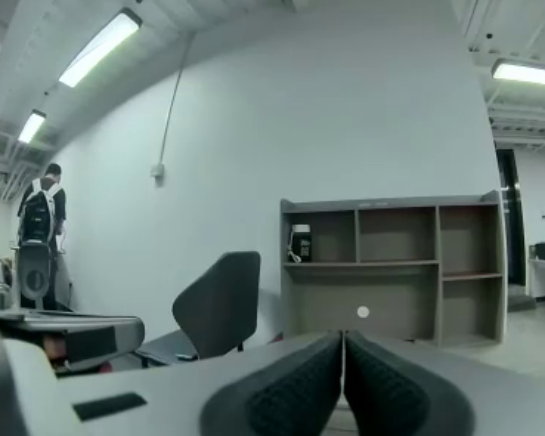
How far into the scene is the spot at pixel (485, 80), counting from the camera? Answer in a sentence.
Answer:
The spot at pixel (485, 80) has a depth from the camera of 147.0 cm.
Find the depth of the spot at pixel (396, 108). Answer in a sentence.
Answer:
Along the camera's viewing axis, the spot at pixel (396, 108) is 88.7 cm out.
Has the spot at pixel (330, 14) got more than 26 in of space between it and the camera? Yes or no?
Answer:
yes
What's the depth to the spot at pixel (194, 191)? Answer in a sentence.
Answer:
The range from the camera to the spot at pixel (194, 191) is 136.0 cm.
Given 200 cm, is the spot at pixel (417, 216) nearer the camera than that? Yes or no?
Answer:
yes
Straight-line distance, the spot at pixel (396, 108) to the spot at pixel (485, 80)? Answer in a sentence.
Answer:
The straight-line distance between the spot at pixel (396, 108) and the spot at pixel (485, 80) is 200.5 cm.
